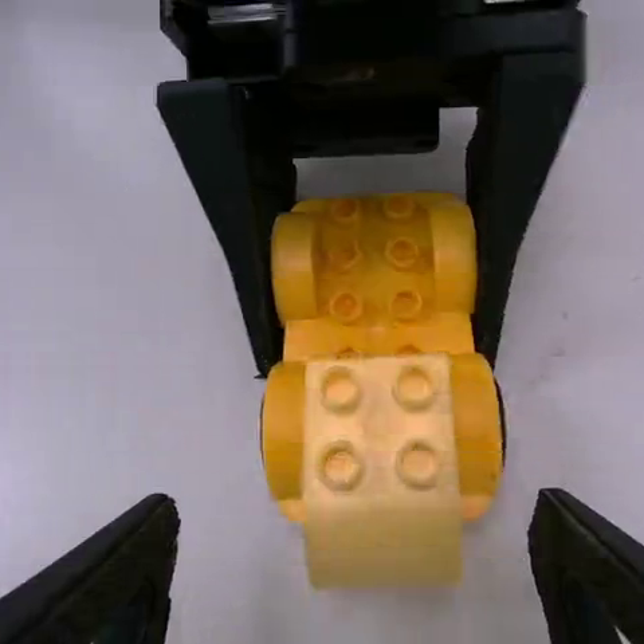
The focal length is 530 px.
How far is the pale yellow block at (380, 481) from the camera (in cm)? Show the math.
Actual size ≈ 4.8 cm
Opposite edges: (372, 359), (387, 584)
Size in pixels = √((387 − 372)² + (584 − 359)²) = 225 px
Distance = focal length × actual size / size in pixels = 530 × 4.8 / 225 = 11.3 cm
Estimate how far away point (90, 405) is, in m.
0.165
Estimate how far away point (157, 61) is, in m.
0.244
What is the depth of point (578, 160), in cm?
19.3
